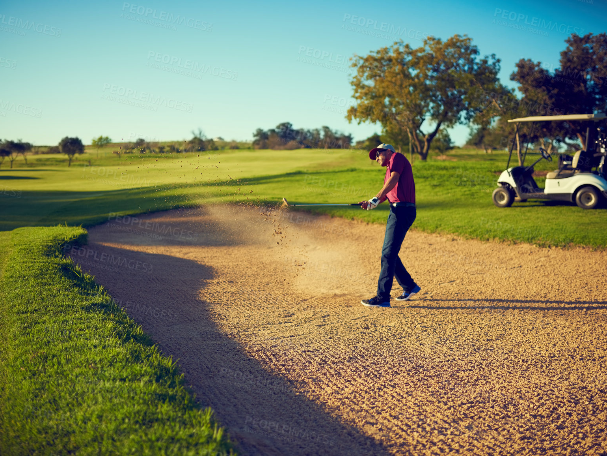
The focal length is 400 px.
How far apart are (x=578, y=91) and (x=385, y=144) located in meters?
22.6

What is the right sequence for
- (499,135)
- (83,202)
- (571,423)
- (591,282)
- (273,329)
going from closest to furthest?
(571,423) < (273,329) < (591,282) < (83,202) < (499,135)

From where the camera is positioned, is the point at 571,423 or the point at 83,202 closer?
the point at 571,423

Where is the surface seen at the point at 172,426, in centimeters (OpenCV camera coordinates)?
(-95, 143, 291)

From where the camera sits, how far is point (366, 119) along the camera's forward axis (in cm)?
3885

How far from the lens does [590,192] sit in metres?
12.3

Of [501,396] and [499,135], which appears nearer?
[501,396]

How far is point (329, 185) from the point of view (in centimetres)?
2106

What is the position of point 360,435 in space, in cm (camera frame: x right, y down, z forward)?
(47, 173, 335)

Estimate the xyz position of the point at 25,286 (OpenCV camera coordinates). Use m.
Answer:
(-4.13, 0.87, 5.98)

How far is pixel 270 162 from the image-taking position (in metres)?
41.0

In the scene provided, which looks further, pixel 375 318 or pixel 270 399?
pixel 375 318

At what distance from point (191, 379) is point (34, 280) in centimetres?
376

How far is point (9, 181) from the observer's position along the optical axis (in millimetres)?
29737

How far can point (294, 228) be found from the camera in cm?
1282

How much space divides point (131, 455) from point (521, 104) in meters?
27.9

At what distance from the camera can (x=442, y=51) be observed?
34.2 meters

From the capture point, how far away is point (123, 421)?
298cm

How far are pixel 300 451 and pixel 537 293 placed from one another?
552 centimetres

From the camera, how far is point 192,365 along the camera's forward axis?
4.46 metres

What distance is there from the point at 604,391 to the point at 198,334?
15.1 feet

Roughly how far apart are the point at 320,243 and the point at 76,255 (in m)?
5.98

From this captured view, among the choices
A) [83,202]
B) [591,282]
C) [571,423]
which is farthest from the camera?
[83,202]
